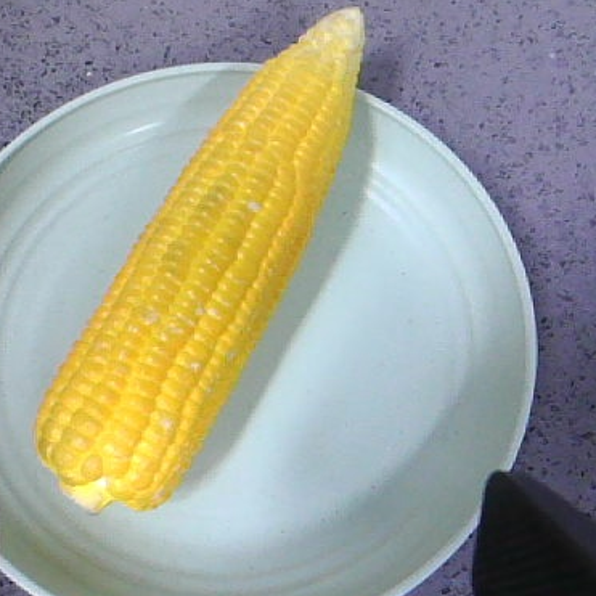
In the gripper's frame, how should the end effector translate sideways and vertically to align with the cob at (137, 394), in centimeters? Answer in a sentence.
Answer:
The gripper should go 2.7 cm to the left and 2.4 cm down.
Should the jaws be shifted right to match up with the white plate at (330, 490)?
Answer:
Yes.
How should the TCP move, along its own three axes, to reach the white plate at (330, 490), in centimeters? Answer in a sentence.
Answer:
The gripper should go 3.0 cm to the right, 6.9 cm down and 11.4 cm forward.
